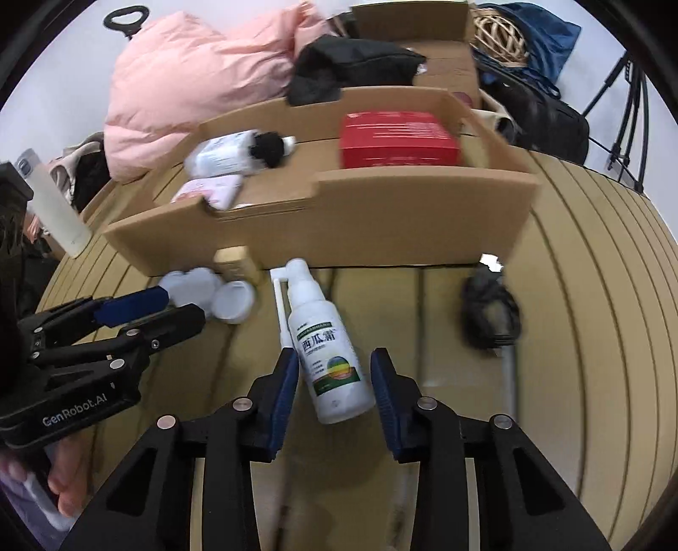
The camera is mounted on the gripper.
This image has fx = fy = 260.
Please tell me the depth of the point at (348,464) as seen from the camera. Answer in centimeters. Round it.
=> Somewhere near 11 centimeters.
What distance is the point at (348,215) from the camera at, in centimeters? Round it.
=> 13 centimeters.
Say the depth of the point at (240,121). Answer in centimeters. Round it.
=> About 26 centimeters.
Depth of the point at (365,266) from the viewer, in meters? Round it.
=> Its depth is about 0.17 meters.
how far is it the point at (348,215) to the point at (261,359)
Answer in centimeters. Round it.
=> I'd say 9 centimeters.
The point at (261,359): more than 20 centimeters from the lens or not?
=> nope
